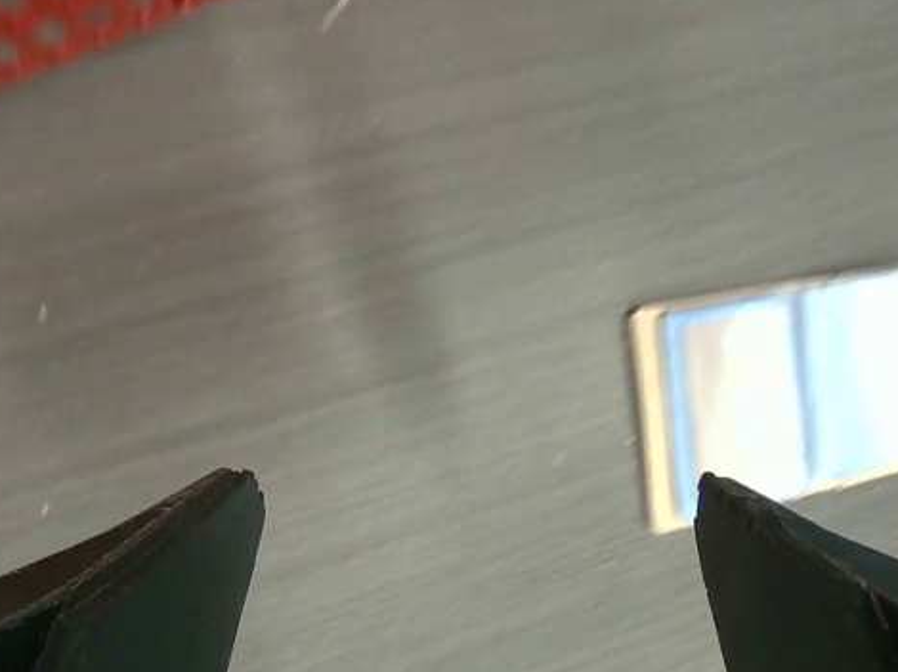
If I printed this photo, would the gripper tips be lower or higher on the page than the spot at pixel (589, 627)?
higher

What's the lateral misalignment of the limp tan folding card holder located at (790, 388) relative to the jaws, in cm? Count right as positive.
14.4

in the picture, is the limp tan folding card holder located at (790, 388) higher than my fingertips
yes

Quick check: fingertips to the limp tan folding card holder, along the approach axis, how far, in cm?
14.2

